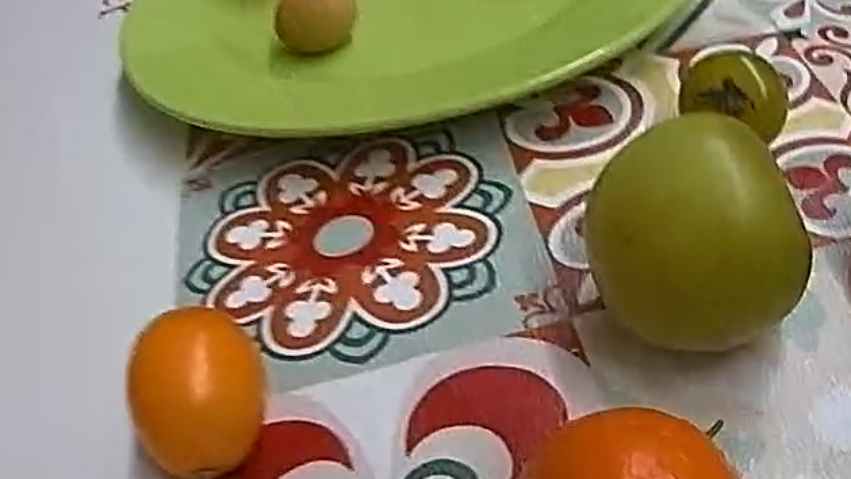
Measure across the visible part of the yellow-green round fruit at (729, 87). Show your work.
Physical span ~ 3.0 cm
Opposite edges: (683, 71), (788, 107)
Span in pixels = sqrt((788 - 683)**2 + (107 - 71)**2) = 111 px
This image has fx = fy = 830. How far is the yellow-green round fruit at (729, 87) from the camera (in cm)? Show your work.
Depth = focal length * physical span / span in pixels = 830 * 3.0 / 111 = 22.4 cm
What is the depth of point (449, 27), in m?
0.27
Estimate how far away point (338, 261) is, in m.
0.21
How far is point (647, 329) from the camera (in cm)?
16.8
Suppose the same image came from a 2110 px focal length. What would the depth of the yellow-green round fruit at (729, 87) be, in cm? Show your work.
Depth = focal length * physical span / span in pixels = 2110 * 3.0 / 111 = 57.0 cm
